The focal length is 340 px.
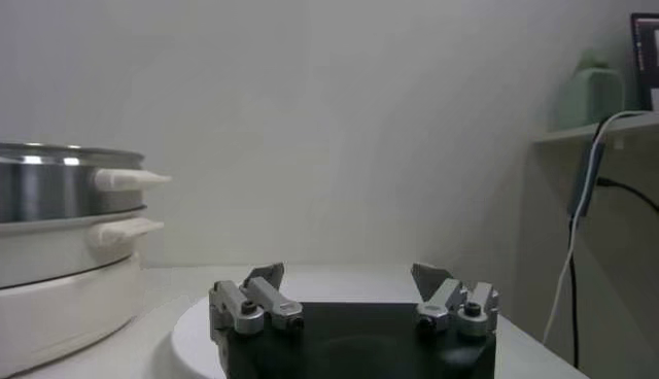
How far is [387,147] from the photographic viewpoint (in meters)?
0.777

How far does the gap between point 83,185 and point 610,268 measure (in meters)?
1.156

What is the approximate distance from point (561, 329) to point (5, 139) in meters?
1.351

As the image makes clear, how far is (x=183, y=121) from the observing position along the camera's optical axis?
27.92 inches

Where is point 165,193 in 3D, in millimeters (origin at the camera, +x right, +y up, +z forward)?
(-357, -4, 713)

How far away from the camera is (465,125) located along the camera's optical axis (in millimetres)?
804

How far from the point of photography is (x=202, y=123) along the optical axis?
0.714 meters

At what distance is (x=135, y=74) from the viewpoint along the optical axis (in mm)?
694

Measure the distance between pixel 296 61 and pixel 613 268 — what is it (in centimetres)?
97.5

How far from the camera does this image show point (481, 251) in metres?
0.832

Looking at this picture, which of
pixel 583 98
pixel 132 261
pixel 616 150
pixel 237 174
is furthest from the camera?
pixel 616 150

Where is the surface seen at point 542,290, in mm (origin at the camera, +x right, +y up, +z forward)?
(541, -259, 867)

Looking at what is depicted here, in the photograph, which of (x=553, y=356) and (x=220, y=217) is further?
(x=220, y=217)

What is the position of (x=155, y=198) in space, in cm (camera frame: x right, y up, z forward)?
(-37.6, -1.5, 71.1)

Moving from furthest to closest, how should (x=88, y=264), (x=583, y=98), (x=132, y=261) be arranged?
(x=583, y=98)
(x=132, y=261)
(x=88, y=264)

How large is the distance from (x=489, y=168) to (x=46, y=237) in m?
0.833

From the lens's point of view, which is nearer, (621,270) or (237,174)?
(237,174)

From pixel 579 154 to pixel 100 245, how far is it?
102.4cm

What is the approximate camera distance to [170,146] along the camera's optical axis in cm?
70.9

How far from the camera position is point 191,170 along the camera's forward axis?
2.351 feet

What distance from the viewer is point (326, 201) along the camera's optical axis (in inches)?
30.01

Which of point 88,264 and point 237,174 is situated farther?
point 237,174

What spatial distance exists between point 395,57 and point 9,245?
2.387 feet
